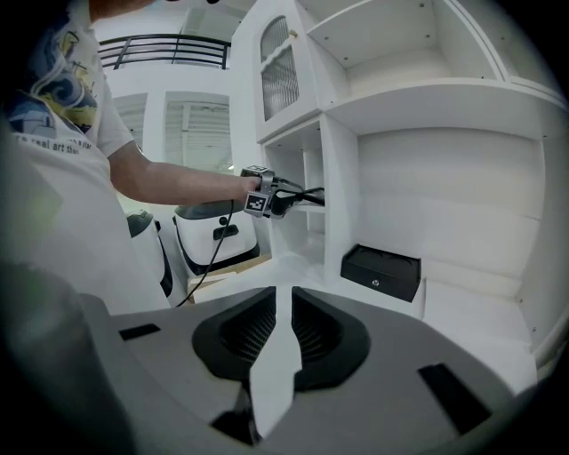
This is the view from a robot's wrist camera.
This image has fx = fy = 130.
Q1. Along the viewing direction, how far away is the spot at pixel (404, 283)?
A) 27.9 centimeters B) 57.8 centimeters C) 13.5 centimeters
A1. A

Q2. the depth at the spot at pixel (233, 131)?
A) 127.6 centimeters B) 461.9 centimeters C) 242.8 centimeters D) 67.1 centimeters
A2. A

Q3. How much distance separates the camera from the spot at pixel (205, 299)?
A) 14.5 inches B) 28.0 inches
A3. A

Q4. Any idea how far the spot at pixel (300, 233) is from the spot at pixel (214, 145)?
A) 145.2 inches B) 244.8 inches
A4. A

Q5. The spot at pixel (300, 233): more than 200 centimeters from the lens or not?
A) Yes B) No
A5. B

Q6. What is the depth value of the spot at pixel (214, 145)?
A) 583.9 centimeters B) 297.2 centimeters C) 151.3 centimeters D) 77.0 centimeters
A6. B

